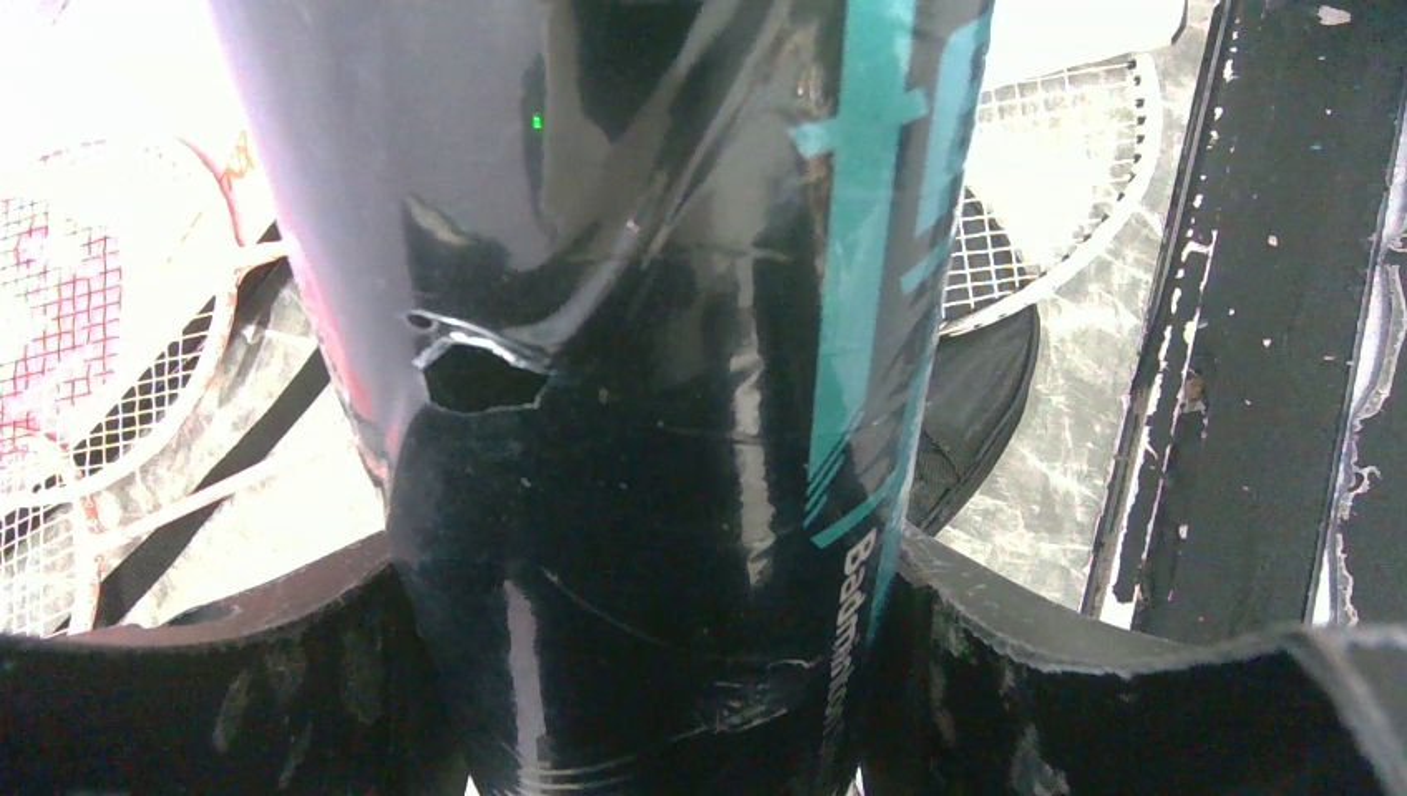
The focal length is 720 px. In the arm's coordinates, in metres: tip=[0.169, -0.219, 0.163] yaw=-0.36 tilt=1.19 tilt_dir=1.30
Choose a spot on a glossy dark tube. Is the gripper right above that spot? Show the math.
Glossy dark tube: pixel (618, 194)
Where the gripper would land: (672, 486)
Error right in the image ≈ 0.022 m (as if seen from straight overhead; perspective puts the point's pixel left of the landing spot)
Error up in the image ≈ 0.004 m
Image right, in the arm's axes = (cos(yaw), sin(yaw)) = (cos(-0.36), sin(-0.36)) = (0.936, -0.352)
Image up, in the arm's axes = (-sin(yaw), cos(yaw)) = (0.352, 0.936)
Move = error right × image right + error up × image up = 0.022 × (0.936, -0.352) + 0.004 × (0.352, 0.936) = (0.022, -0.004) m
Target = tip + move = (0.169, -0.219) + (0.022, -0.004) = (0.191, -0.223) m
Length of the move = √(0.022² + (-0.004)²) = 0.022 m
Lined up (within 0.02 m)? 0.022 ≥ 0.02, so no
